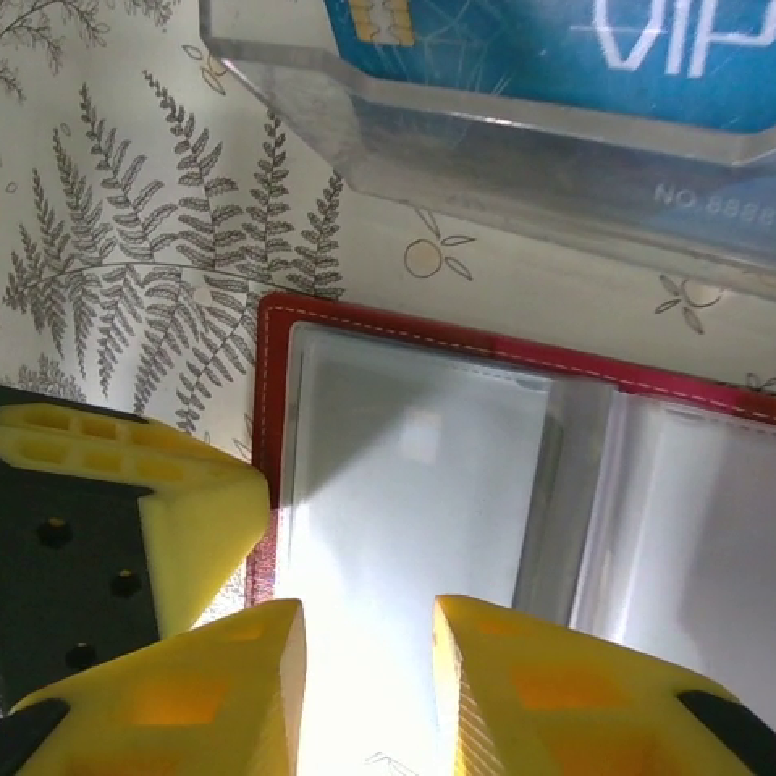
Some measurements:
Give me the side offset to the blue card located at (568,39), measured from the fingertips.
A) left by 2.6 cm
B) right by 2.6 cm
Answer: B) right by 2.6 cm
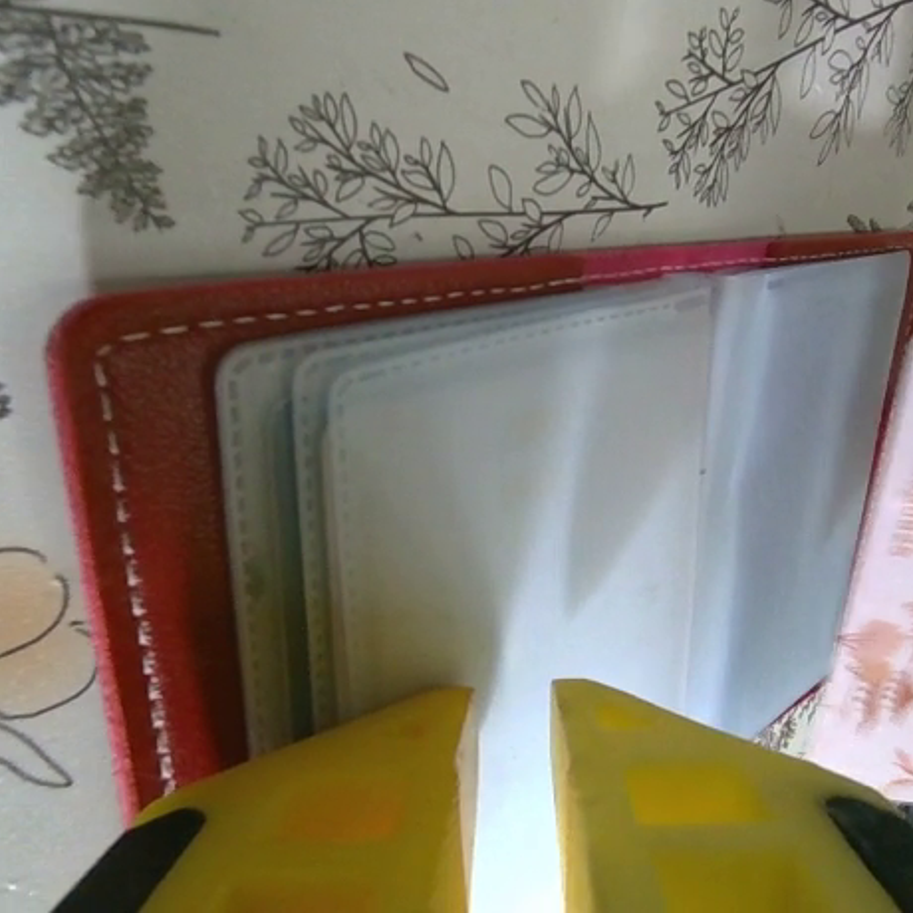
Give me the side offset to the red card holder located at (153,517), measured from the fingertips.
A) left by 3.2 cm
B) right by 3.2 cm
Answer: A) left by 3.2 cm
